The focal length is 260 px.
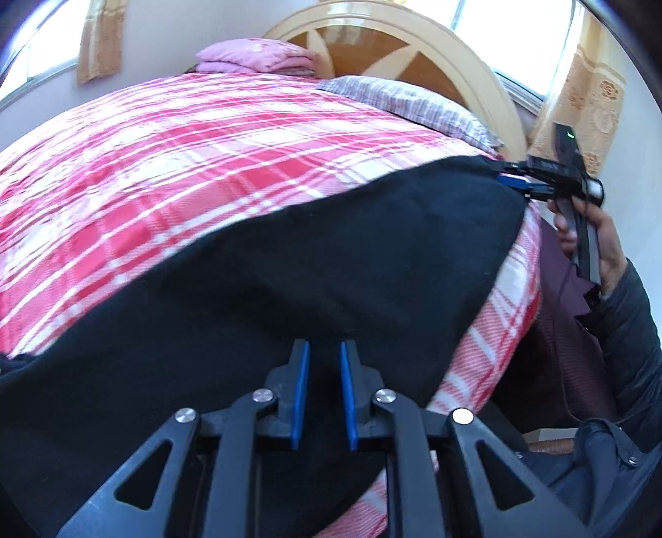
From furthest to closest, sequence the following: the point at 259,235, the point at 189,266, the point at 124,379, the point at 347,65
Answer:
1. the point at 347,65
2. the point at 259,235
3. the point at 189,266
4. the point at 124,379

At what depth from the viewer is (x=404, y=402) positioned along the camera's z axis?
71mm

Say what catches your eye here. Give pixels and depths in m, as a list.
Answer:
- red-and-white plaid bedspread [165,166]: 0.218 m

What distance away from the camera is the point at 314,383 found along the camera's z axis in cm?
11.6

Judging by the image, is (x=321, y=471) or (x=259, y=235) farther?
(x=259, y=235)

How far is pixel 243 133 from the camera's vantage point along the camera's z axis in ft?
1.002

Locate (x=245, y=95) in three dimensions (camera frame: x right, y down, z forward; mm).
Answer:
(-197, -468, 487)

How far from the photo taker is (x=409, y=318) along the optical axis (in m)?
0.145

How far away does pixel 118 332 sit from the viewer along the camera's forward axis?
97 millimetres

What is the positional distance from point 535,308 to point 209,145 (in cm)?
43.2

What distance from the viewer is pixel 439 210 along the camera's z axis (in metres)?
0.208

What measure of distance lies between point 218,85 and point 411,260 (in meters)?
0.835

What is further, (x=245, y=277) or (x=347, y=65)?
(x=347, y=65)

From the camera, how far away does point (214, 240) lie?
0.138 m

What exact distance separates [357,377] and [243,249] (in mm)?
99

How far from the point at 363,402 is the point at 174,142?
0.360 metres

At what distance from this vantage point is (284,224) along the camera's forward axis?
166 mm

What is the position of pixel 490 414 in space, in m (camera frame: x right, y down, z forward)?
(0.176, 0.140, 0.198)
